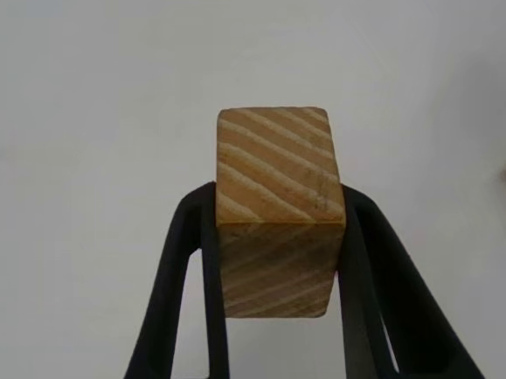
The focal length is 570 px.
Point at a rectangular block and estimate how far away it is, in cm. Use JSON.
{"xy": [279, 190], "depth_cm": 11.8}
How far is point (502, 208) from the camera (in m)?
0.31
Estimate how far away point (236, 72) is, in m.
0.31
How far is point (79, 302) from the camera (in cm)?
29.8
